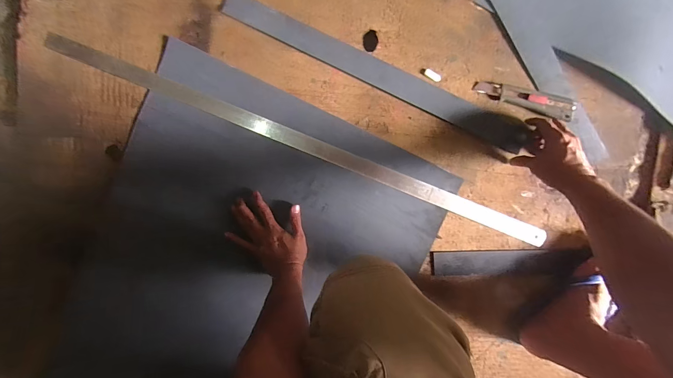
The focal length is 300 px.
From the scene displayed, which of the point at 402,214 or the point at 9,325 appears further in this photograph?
the point at 9,325

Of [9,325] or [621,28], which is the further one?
[9,325]

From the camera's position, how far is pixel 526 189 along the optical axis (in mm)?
584

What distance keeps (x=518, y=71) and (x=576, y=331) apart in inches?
18.37

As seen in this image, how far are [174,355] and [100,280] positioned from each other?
0.820 feet

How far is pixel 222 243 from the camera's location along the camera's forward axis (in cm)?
58.1

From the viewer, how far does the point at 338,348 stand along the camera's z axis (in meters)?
0.295

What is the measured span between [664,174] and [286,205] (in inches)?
29.11

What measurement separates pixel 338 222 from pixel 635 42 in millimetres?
653

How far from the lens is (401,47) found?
56.9cm

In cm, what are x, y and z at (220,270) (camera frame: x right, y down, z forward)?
(-22.3, 15.7, 57.9)

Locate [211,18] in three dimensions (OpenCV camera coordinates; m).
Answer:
(-0.236, -0.322, 0.568)

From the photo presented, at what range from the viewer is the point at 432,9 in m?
0.559

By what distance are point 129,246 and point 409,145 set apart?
612 millimetres

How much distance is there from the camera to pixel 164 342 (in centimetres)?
63.4

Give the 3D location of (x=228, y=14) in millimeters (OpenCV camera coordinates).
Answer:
(-204, -328, 564)

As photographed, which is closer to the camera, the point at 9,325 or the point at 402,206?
the point at 402,206

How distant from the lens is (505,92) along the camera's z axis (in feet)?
1.829

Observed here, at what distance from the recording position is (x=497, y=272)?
594mm

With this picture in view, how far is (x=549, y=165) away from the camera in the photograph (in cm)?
48.7

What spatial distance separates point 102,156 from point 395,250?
609 mm
